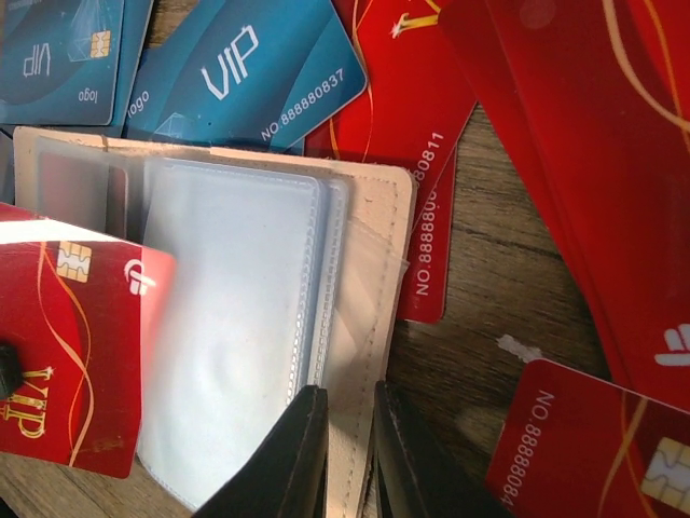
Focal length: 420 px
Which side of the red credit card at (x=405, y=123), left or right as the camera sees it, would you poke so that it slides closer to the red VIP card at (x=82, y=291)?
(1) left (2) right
2
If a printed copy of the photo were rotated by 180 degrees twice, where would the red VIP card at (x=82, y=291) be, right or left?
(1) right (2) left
2
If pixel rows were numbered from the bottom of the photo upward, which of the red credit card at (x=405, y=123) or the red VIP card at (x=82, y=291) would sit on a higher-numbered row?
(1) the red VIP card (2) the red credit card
2
